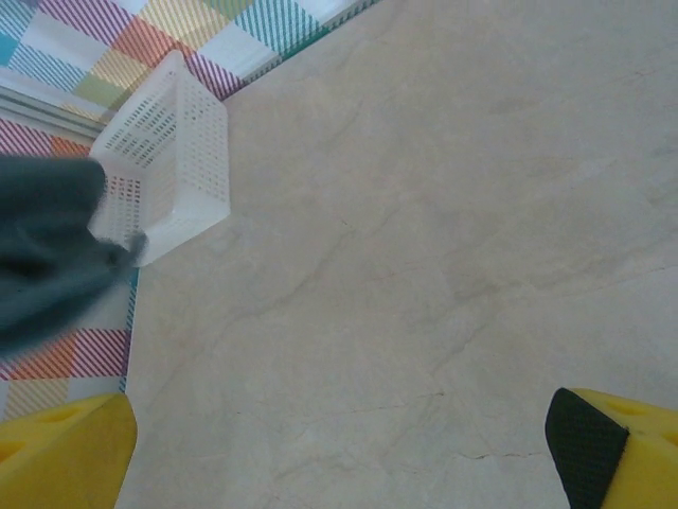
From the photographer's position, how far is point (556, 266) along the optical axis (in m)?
0.301

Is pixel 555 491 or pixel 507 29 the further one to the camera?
pixel 507 29

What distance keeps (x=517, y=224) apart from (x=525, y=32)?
0.543 feet

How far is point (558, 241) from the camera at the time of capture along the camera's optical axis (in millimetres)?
303

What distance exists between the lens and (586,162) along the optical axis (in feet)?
0.983

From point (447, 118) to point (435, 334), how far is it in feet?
0.650

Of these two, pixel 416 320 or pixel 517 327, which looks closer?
pixel 517 327

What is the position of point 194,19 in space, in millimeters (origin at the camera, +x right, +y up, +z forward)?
(-182, 307, 537)

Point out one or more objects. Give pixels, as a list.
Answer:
- white lattice basket (170, 160)
- shirt (48, 255)

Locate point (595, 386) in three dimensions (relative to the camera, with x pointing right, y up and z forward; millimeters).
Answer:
(173, -86, 272)

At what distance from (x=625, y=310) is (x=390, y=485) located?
0.235 m

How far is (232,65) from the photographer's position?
2.039 ft

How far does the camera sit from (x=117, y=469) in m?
0.088

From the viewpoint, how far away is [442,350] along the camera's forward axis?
0.349 metres

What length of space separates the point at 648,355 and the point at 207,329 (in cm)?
50.8

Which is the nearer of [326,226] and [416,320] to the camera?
[416,320]

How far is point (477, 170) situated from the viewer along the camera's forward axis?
357 mm

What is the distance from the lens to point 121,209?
2.530 ft
